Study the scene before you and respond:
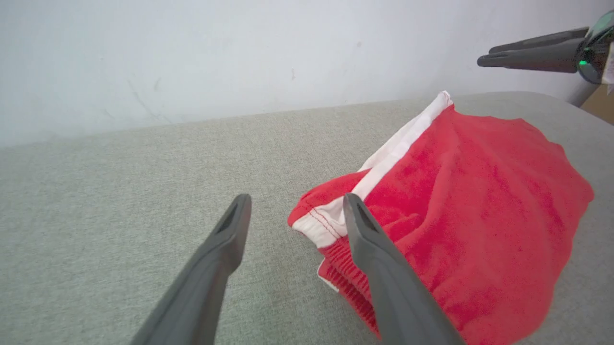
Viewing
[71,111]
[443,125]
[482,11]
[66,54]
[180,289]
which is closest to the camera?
[180,289]

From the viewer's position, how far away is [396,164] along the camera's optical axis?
21.6 centimetres

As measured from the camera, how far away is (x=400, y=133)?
270mm

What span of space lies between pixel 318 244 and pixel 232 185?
0.10 m

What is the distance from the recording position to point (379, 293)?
0.230 feet

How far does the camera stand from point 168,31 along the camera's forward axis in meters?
0.34

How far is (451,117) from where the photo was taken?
0.29 meters

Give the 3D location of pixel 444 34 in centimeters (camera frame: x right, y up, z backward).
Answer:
(28.4, 30.3, -46.3)

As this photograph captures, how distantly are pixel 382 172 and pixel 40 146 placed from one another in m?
0.36

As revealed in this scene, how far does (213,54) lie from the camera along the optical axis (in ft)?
1.25

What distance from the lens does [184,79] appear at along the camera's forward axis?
0.40 metres

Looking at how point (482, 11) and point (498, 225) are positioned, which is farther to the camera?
point (482, 11)

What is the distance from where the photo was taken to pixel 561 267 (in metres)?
0.16

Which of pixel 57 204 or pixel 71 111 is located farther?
pixel 71 111

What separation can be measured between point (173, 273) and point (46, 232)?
111 mm

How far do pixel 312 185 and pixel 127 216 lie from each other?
149 millimetres

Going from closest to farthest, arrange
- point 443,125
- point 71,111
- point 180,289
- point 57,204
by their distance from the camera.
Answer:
point 180,289
point 57,204
point 443,125
point 71,111

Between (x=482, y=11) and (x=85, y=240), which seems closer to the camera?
(x=85, y=240)

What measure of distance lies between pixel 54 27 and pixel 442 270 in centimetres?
52.4

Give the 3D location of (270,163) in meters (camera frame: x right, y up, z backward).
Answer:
(-0.034, 0.020, -0.232)

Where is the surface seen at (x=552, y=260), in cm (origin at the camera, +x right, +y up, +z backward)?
(17.6, -5.5, -15.7)

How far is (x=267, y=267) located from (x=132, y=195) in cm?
13.4

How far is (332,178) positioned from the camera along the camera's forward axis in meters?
0.22
